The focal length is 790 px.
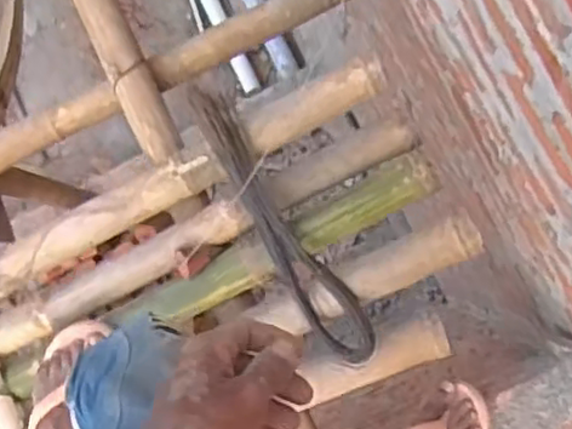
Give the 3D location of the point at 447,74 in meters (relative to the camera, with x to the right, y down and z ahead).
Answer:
(0.243, -0.211, 1.200)

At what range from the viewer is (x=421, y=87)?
145.4 cm

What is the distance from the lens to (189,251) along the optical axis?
42.15 inches

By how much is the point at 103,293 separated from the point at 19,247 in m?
0.13

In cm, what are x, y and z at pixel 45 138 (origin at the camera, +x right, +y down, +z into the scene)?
(-38.0, -12.0, 125.3)

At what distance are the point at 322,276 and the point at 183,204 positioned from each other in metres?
0.25

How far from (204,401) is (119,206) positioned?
2.360 feet

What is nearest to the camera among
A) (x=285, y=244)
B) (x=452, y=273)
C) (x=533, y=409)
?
(x=285, y=244)

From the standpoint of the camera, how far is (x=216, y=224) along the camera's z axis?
110.7 cm

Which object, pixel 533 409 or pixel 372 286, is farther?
pixel 533 409

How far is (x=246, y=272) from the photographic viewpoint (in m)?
1.08

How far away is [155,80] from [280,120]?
10.74 inches

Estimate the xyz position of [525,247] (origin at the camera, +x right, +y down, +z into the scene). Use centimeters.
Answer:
(36.9, 5.2, 122.8)

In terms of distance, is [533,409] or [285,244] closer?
[285,244]

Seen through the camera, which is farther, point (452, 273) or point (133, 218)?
point (452, 273)

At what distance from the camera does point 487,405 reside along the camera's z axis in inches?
46.66

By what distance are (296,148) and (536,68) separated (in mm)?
382

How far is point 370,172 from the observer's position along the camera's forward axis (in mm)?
1076

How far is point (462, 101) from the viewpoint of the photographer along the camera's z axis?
3.933 feet

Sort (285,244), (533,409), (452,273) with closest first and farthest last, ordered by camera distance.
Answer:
1. (285,244)
2. (533,409)
3. (452,273)

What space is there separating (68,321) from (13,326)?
0.08 meters

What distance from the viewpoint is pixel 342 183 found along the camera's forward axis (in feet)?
3.56

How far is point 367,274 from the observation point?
1.08 m
